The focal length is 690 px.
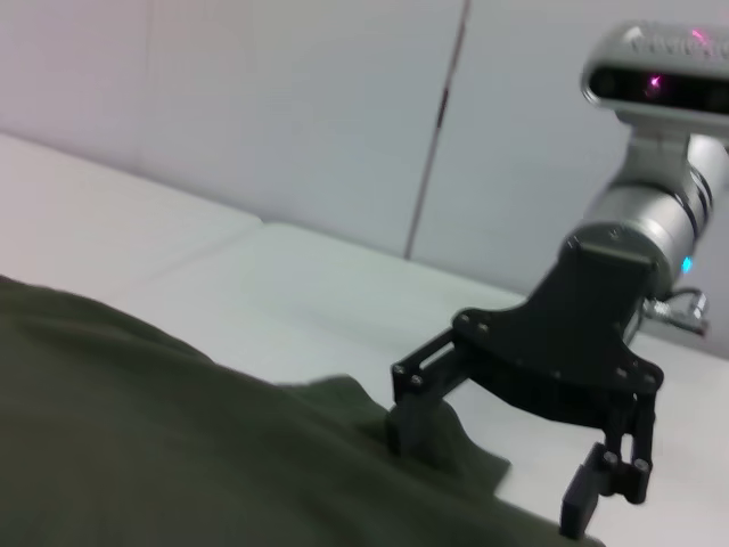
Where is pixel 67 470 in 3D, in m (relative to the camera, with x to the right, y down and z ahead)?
(-0.152, 0.102, 0.369)

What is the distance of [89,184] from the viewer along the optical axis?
845 mm

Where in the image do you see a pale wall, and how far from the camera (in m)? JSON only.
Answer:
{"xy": [285, 103], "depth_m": 0.828}

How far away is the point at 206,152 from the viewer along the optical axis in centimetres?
87.8

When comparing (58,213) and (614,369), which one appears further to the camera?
(58,213)

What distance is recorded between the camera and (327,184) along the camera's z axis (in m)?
0.84

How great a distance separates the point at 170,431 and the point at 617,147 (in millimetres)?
552

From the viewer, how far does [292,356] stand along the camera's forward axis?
54.7cm

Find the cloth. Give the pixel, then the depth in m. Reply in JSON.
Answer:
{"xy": [137, 434], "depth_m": 0.408}

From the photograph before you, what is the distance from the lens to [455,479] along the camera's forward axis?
0.41m

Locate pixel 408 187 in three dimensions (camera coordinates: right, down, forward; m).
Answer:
(0.061, -0.106, 0.815)

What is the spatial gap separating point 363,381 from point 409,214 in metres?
0.33

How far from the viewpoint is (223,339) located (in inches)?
21.65

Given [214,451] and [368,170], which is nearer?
[214,451]

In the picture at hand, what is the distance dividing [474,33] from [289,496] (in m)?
0.55

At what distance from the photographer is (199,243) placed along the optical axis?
0.74m

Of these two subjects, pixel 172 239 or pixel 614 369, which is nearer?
pixel 614 369

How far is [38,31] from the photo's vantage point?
892 mm

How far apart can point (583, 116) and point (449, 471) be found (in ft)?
1.51
